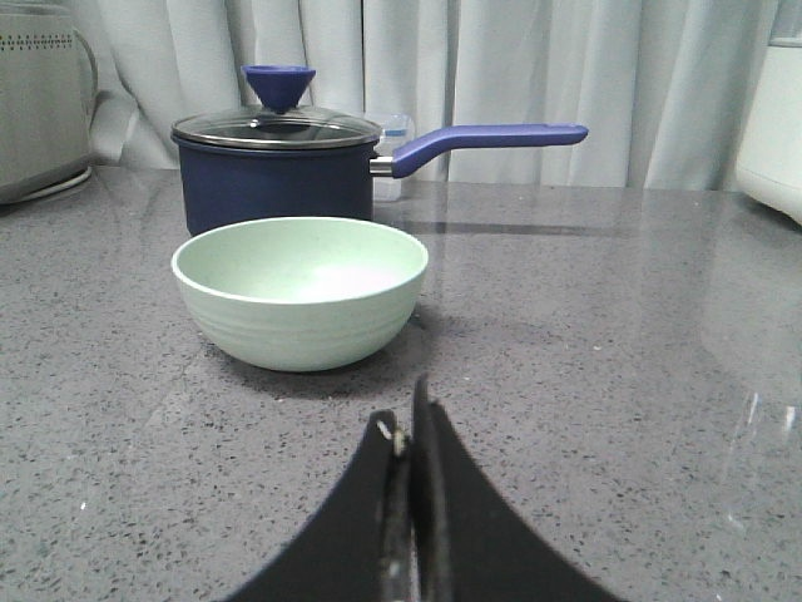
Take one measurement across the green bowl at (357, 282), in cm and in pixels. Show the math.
Physical size ~ 11.3 cm
Opposite edges: (181, 294), (417, 294)
Size in the image = 417 - 181 = 236 px
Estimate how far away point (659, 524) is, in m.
0.225
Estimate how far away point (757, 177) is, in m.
0.595
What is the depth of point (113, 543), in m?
0.212
